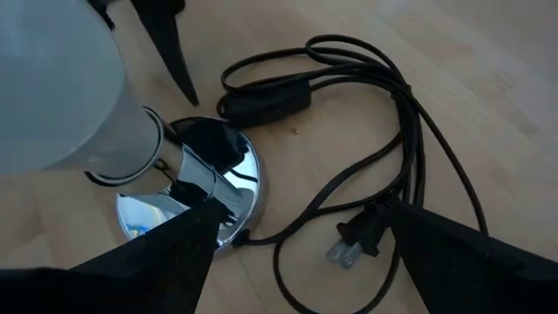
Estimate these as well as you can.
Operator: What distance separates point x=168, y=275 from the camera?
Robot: 6.9 cm, roughly.
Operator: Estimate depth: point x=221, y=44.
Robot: Close to 24.1 cm.
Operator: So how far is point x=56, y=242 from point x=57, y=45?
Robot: Around 18.6 cm.
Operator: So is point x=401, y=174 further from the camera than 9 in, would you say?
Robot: no
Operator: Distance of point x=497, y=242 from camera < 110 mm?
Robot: yes
